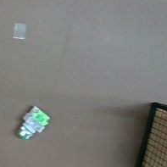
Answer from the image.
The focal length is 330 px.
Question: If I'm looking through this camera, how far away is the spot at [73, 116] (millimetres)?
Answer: 691

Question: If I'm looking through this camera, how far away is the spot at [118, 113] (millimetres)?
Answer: 731

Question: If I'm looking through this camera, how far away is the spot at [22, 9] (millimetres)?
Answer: 613

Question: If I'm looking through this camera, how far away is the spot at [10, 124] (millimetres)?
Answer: 640

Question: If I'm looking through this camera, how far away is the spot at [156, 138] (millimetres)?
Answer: 738

